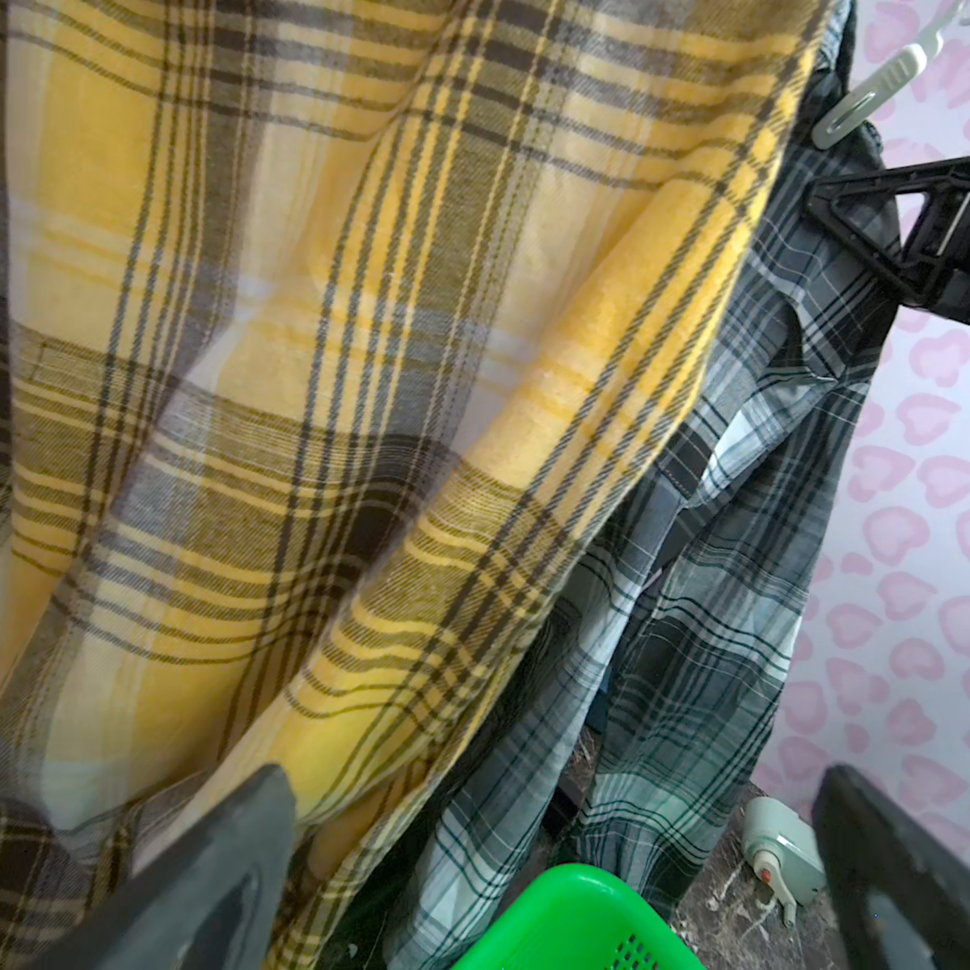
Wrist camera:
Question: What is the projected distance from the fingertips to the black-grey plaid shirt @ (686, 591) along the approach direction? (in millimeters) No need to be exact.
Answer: 253

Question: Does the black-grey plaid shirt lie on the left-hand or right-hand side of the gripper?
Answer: right

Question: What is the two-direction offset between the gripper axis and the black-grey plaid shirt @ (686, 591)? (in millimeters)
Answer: right: 96 / down: 153

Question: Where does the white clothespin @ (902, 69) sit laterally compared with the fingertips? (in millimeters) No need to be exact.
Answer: right: 170

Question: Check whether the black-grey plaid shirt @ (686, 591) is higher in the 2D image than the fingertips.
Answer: yes

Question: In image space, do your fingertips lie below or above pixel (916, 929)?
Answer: above

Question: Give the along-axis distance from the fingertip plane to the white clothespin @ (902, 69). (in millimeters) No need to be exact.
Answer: 257

